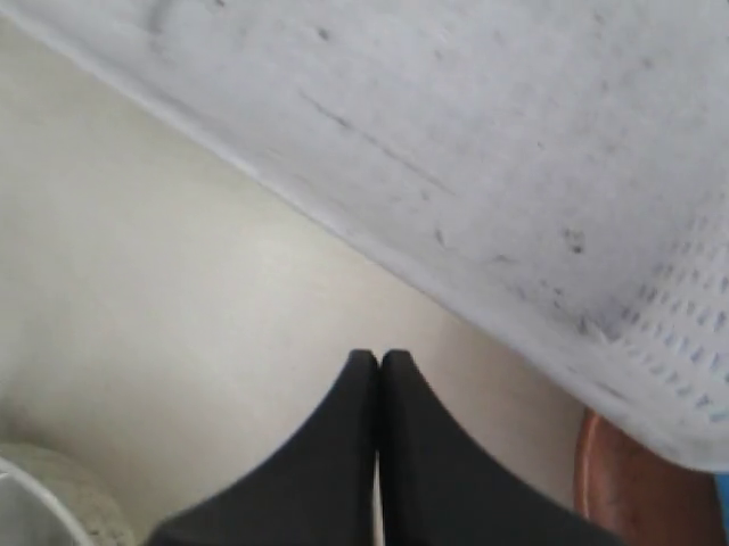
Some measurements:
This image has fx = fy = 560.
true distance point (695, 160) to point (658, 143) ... 0.5 inches
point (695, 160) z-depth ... 7.5 inches
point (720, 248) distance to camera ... 7.0 inches
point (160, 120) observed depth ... 8.1 inches
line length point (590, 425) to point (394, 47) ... 5.7 inches
